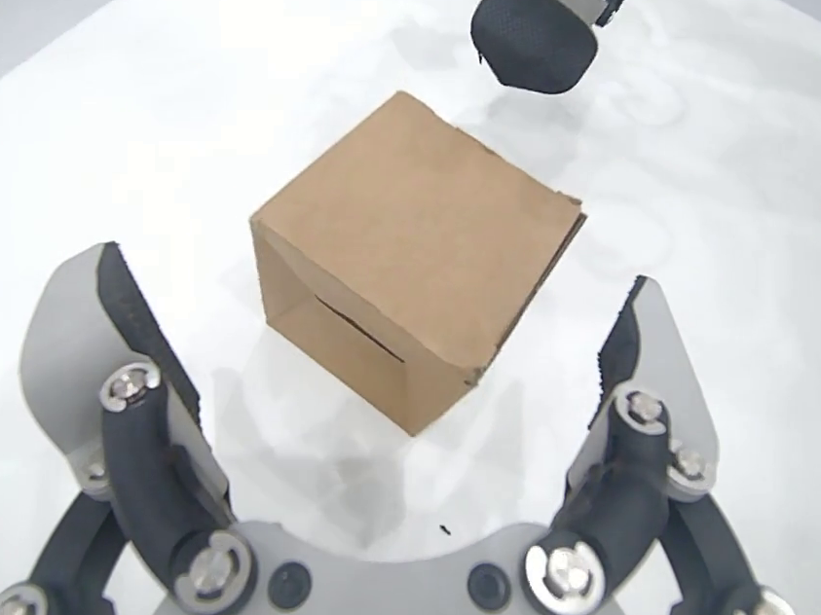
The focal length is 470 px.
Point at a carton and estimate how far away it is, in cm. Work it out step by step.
Pixel: (415, 260)
Edge pixels: (306, 169), (511, 332)
Size in the image = sqrt((511 - 306)^2 + (332 - 169)^2) = 262 px
Actual size ≈ 8.0 cm
Distance from the camera = focal length * actual size / size in the image = 470 * 8.0 / 262 = 14.4 cm
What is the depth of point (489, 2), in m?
0.212
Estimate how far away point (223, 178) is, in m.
0.238
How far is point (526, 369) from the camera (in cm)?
21.5
